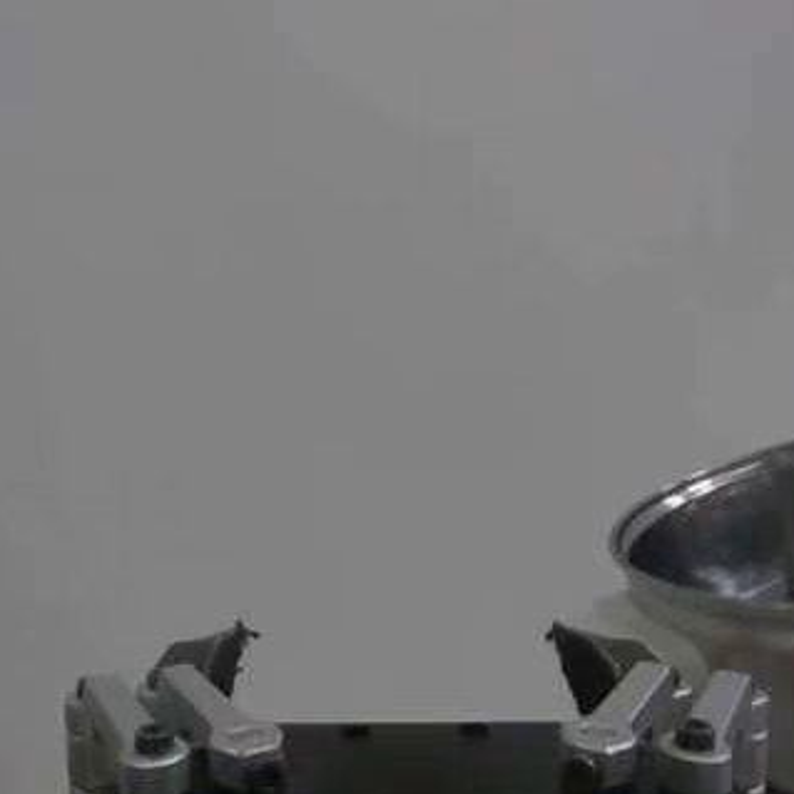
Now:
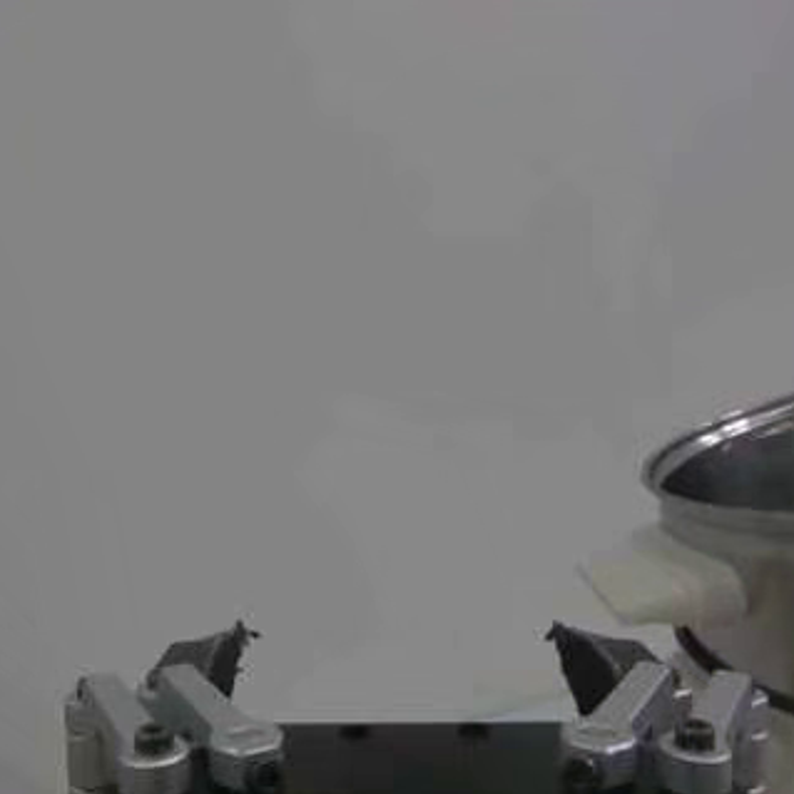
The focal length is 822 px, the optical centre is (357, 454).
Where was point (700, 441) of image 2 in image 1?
[665, 503]
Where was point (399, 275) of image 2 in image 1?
[368, 326]
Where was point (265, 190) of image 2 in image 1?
[233, 244]
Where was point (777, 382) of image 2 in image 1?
[742, 428]
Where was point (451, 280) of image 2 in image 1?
[420, 331]
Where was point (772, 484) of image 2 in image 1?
[737, 543]
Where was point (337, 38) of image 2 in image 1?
[304, 94]
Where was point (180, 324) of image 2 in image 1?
[148, 377]
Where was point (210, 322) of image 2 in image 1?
[179, 375]
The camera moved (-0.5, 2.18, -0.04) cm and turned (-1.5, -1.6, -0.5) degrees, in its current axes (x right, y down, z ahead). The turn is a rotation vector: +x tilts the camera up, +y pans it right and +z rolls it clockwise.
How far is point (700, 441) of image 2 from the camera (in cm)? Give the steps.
Same point in image 1: (665, 503)
Lens distortion: small
With the camera's turn undone = (665, 503) rotated by (1.5, 1.6, 0.5) degrees = (691, 485)
Parallax in y = 485 - 441 = 44 px
Pixels from centre = 485 - 454 = 31 px
Depth = (focal length · move down - pixels from centre · move ahead) / parallax = (822 · 2.18 - 31 · (-0.04)) / 44 = (1791.96 - (-1.24)) / 44 = 1793.2 / 44 = 40.8 cm
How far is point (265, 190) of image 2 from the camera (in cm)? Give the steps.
Same point in image 1: (233, 244)
Lens distortion: small
With the camera's turn undone = (233, 244) rotated by (1.5, 1.6, 0.5) degrees = (258, 221)
Parallax in y = 221 - 190 = 31 px
Pixels from centre = 221 - 454 = -233 px
Depth = (focal length · move down - pixels from centre · move ahead) / parallax = (822 · 2.18 - (-233) · (-0.04)) / 31 = (1791.96 - 9.32) / 31 = 1782.64 / 31 = 57.5 cm
